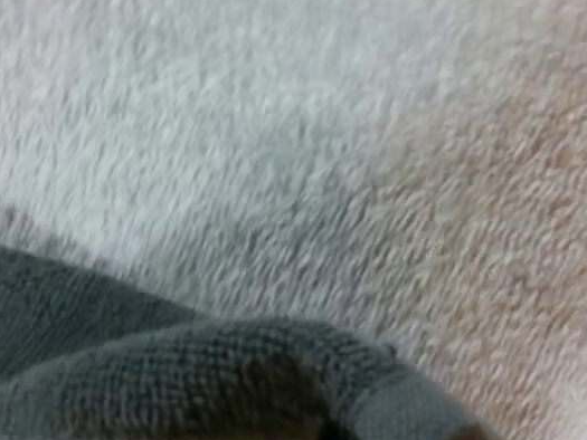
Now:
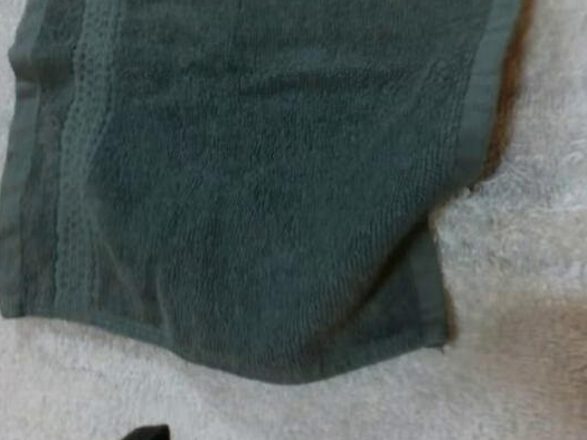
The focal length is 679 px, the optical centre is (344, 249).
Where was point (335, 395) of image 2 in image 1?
out of view
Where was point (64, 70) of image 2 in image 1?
out of view
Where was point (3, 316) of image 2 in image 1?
out of view
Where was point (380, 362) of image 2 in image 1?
out of view
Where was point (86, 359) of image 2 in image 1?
out of view
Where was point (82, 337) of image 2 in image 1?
out of view
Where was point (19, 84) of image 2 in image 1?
out of view
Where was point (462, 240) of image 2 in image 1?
out of view
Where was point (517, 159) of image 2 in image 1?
out of view
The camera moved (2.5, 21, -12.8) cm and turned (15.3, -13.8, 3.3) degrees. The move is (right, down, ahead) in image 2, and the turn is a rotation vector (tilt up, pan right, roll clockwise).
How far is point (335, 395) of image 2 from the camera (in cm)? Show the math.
Match in image 1: out of view, so can't triangulate
Depth ≈ 30.9 cm
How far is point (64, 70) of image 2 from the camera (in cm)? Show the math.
Match in image 1: out of view, so can't triangulate
Depth ≈ 39.3 cm
